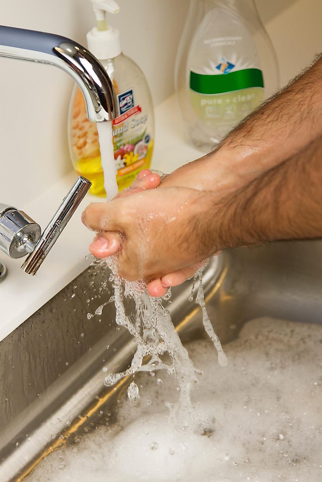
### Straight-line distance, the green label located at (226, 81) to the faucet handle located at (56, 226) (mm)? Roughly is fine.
289 mm.

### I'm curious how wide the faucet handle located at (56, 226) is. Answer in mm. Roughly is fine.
13 mm.

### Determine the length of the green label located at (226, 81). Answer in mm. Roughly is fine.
78 mm.

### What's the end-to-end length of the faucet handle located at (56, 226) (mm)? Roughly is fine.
98 mm.

